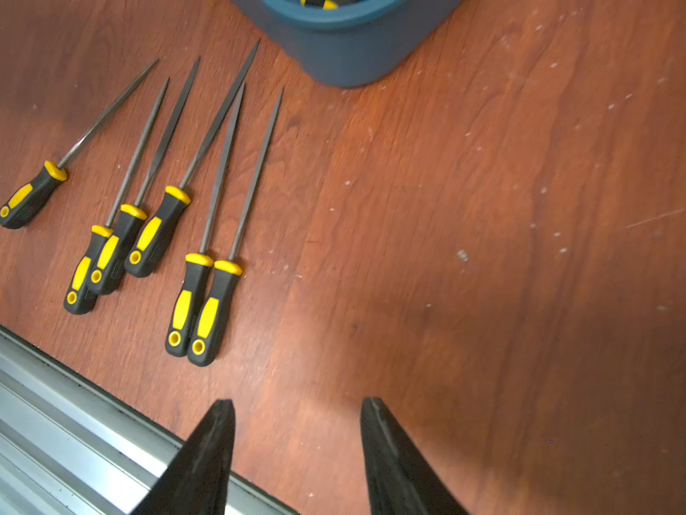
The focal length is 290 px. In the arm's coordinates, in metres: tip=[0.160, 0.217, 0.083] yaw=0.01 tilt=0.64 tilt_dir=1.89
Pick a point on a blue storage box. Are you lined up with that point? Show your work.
Blue storage box: pixel (348, 43)
Spot straight below the gripper: (335, 367)
Error right in the picture: about 0.013 m
Error up in the picture: about 0.153 m
Picture right, in the arm's axes = (cos(yaw), sin(yaw)) = (cos(0.01), sin(0.01)) = (1.000, 0.010)
Picture up, in the arm's axes = (-sin(yaw), cos(yaw)) = (-0.010, 1.000)
Move = error right * picture right + error up * picture up = 0.013 * (1.000, 0.010) + 0.153 * (-0.010, 1.000) = (0.011, 0.153) m
Goal = tip + move = (0.160, 0.217) + (0.011, 0.153) = (0.171, 0.370) m
Distance to move = sqrt(0.011^2 + 0.153^2) = 0.153 m
Lined up (within 0.02 m)? 0.153 >= 0.02, so no
